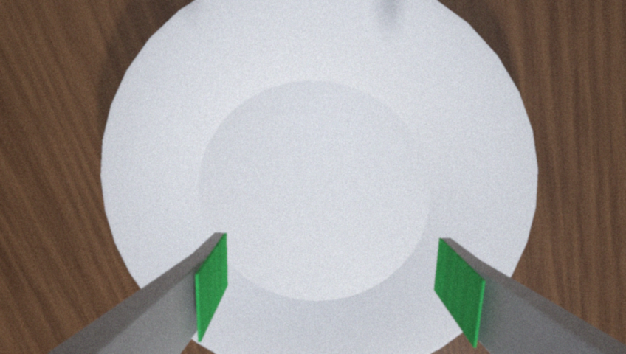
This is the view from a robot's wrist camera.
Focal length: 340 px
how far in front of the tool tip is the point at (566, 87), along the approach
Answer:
2.3 in
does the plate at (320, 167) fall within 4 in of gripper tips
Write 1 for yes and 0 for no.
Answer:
1
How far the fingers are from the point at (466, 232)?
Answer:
3.9 in
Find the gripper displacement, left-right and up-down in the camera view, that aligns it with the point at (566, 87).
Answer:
Right 5.0 in / up 2.8 in
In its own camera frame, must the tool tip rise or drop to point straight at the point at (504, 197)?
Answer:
Up
